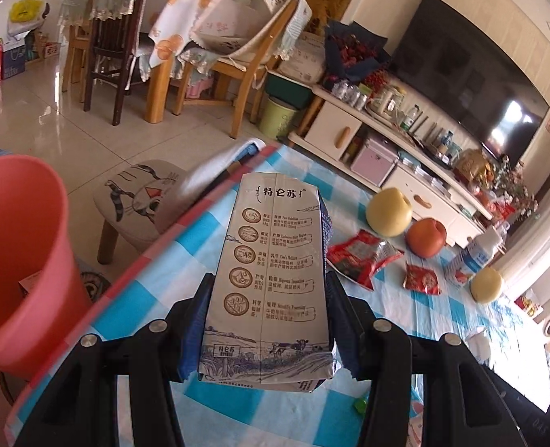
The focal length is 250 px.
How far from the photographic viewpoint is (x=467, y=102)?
3.668 ft

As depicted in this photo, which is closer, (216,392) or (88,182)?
(216,392)

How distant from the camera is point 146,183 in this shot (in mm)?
525

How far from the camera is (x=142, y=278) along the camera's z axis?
0.605 feet

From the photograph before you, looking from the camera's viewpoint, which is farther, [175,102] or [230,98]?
[230,98]

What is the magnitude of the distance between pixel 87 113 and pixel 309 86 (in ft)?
4.430

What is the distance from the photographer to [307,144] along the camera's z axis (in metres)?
1.452

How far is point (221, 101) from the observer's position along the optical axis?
166.0 centimetres

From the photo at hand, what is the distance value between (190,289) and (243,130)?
1466mm

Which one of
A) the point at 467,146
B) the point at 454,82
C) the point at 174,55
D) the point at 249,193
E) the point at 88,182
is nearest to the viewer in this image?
the point at 249,193

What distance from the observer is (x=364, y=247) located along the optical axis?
316mm

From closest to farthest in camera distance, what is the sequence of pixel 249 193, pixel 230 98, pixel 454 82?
pixel 249 193
pixel 454 82
pixel 230 98

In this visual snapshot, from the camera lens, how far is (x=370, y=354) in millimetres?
69

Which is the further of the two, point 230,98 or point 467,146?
point 230,98

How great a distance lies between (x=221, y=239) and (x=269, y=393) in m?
0.161

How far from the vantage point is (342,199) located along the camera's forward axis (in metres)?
0.428

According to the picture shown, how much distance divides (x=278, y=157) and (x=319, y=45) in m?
1.294

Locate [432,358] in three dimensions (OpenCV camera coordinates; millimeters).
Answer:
(54, 47, 64)

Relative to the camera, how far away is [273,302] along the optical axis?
10.4 centimetres

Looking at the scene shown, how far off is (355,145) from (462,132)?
2.790 feet

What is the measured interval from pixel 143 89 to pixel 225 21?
0.857m

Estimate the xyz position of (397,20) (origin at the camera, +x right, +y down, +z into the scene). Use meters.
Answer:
(0.801, -1.292, 1.034)

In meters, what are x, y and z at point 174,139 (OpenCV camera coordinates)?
(-0.526, -0.438, 1.170)
